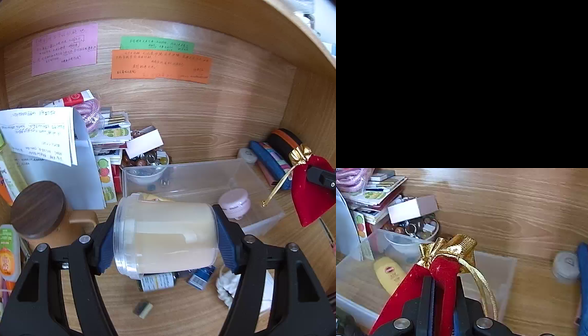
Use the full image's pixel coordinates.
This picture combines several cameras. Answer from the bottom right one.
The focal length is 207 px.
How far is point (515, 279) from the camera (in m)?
0.359
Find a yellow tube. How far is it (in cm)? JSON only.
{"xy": [388, 274], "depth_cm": 34.6}
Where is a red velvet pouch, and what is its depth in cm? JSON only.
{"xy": [438, 277], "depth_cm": 10.9}
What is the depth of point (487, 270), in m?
0.320
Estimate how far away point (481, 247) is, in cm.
44.1
